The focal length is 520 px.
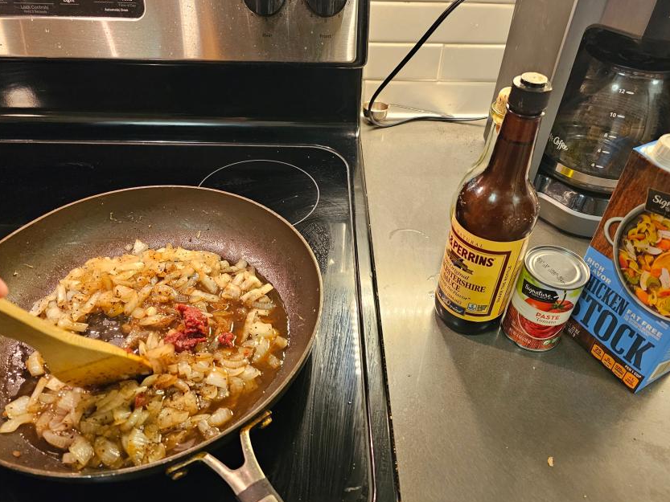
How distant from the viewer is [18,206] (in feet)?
2.90

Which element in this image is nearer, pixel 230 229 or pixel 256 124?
pixel 230 229

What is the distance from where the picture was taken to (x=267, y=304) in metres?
0.74

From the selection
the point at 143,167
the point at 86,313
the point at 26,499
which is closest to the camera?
the point at 26,499

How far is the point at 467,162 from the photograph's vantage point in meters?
1.03

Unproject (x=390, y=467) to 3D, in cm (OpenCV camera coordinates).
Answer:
(6, 22, 53)

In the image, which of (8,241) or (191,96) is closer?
(8,241)

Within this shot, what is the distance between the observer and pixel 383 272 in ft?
2.54

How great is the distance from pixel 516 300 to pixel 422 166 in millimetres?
437

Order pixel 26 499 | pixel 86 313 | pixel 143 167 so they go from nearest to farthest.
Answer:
pixel 26 499, pixel 86 313, pixel 143 167

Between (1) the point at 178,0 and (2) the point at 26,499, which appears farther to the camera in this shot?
(1) the point at 178,0

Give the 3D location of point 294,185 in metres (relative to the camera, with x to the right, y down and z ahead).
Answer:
(-0.07, -0.12, 0.92)

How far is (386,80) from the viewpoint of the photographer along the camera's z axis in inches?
43.8

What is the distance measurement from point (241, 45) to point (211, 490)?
0.68m

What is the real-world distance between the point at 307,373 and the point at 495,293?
248 mm

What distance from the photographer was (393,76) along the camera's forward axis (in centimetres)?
112

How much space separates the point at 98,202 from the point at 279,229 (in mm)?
298

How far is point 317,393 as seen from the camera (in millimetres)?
603

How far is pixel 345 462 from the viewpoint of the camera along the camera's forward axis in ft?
1.76

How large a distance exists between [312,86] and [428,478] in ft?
2.31

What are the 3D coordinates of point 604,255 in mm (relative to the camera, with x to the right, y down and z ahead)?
(317, 6, 608)

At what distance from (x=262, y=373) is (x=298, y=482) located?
0.15 meters

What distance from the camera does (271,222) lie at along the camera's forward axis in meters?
0.80
